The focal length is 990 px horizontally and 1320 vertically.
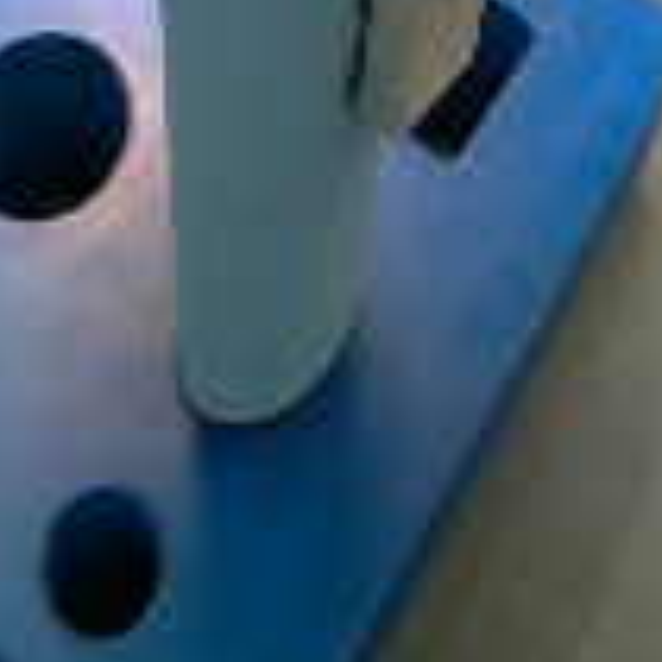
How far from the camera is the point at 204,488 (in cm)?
19.4

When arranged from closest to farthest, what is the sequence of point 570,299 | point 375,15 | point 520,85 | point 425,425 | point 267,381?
point 375,15 → point 267,381 → point 425,425 → point 520,85 → point 570,299

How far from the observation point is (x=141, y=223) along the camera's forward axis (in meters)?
0.217

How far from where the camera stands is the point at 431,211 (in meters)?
0.224

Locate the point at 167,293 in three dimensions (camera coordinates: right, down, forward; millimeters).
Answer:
(-35, -6, 211)

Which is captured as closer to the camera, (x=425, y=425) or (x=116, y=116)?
(x=425, y=425)

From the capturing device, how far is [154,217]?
218 millimetres

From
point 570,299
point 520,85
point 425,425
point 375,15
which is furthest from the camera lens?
point 570,299

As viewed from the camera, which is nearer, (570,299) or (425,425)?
(425,425)

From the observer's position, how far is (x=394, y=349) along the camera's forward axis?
21.0 cm

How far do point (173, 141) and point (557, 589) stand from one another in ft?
0.460

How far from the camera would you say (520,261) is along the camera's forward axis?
0.221 metres

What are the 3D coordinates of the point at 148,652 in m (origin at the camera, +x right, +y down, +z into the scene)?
(-0.033, 0.043, 0.182)

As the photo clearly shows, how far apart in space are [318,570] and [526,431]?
89 millimetres

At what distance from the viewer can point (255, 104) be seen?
0.133 meters

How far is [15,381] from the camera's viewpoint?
0.655ft

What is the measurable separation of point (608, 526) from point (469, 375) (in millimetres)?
65

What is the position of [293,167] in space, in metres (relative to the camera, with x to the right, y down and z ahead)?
(-0.006, -0.018, 0.142)

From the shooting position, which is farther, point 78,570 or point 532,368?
point 532,368

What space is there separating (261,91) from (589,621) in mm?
151

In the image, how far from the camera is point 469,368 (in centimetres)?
21.0

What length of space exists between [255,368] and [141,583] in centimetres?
5.9

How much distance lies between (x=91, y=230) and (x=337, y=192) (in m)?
0.083
